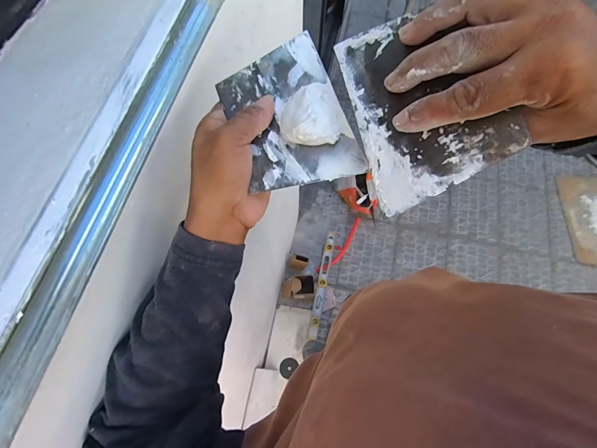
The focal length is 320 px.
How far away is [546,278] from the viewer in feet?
7.16

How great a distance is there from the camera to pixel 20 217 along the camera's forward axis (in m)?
0.18

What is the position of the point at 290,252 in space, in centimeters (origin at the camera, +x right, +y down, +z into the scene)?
(-5.0, 18.3, 208.9)

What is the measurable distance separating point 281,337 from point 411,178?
184.5cm

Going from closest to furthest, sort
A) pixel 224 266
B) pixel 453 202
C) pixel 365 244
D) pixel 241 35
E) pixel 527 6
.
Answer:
1. pixel 527 6
2. pixel 224 266
3. pixel 241 35
4. pixel 365 244
5. pixel 453 202

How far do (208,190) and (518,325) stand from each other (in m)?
0.24

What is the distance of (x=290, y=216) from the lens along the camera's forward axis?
2.06 metres

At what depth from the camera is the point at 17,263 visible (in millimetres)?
174

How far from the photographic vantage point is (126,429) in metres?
0.27

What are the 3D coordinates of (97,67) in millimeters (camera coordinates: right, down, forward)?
(-141, -110, 229)

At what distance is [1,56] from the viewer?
23.4cm

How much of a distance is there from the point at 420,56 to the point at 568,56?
0.07 meters

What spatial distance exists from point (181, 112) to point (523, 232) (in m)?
2.57

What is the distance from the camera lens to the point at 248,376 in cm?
147.1

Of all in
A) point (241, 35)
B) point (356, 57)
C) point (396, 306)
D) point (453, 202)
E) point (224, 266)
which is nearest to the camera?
point (356, 57)

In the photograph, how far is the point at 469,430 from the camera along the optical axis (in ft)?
0.58

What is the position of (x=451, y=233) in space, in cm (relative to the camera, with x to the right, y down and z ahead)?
(103.7, 6.4, 219.7)

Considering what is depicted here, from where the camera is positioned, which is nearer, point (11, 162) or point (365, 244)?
point (11, 162)

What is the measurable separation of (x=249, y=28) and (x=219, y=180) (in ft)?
1.11

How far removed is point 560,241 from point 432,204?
0.89 m

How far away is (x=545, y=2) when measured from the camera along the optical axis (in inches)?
6.93

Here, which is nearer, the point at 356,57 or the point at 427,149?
the point at 427,149

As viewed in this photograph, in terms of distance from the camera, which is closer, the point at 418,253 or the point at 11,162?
the point at 11,162
